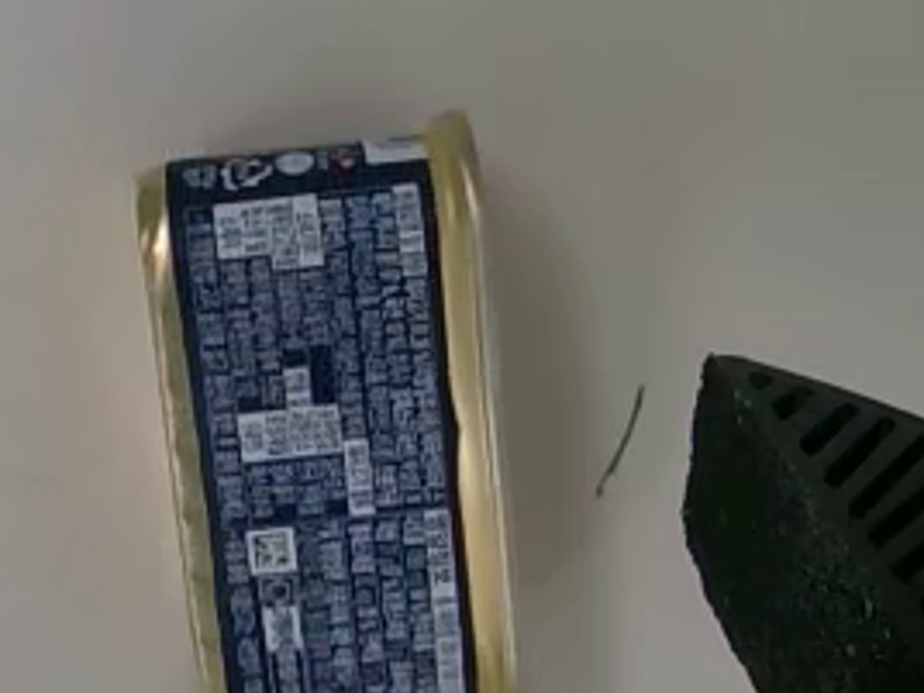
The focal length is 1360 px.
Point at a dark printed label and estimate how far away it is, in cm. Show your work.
Location: (305, 253)
Endpoints: (203, 451), (457, 425)
Apparent size = √((457 − 203)² + (451 − 425)²) = 255 px
Real size ≈ 3.8 cm
Depth = focal length × real size ÷ apparent size = 1360 × 3.8 ÷ 255 = 20.3 cm
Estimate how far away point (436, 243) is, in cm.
19.9
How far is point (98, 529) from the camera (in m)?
0.256
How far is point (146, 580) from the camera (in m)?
0.258
